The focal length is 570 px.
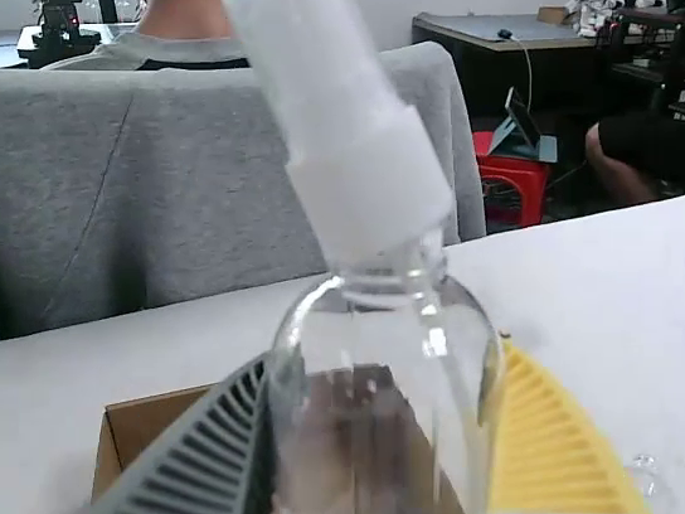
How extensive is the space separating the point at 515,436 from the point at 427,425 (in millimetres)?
21

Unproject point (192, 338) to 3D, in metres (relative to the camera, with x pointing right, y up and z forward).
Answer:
(-0.115, -0.062, 0.443)

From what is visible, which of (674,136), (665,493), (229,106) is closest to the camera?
(665,493)

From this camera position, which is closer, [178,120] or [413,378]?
[413,378]

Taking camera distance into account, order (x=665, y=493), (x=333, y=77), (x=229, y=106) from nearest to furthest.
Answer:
1. (x=333, y=77)
2. (x=665, y=493)
3. (x=229, y=106)

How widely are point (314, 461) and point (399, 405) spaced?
0.028 m

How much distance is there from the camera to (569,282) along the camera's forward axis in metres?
0.506

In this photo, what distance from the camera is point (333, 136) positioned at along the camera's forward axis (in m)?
0.118

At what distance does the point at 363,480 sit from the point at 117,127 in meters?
0.350

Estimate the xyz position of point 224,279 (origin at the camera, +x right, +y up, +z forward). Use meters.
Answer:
(-0.101, -0.019, 0.492)

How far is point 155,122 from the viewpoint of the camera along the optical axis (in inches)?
16.44

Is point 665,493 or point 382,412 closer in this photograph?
point 382,412

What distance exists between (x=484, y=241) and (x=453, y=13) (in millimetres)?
2279

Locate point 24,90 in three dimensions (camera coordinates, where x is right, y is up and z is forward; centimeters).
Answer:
(-21.4, 11.2, 39.0)

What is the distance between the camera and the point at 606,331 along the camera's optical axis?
44.2 cm

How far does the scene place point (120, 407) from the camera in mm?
306

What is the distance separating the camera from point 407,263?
0.131m

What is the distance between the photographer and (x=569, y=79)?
1.972 meters

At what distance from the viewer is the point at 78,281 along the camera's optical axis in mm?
470

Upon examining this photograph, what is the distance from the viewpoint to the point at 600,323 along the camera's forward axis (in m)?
0.452

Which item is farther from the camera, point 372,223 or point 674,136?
point 674,136

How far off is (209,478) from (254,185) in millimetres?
358

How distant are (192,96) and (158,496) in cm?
34.8
